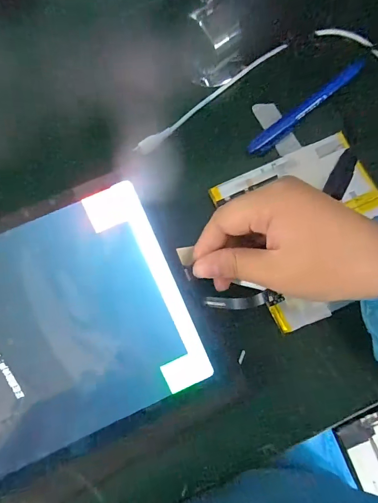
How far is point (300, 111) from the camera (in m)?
0.296
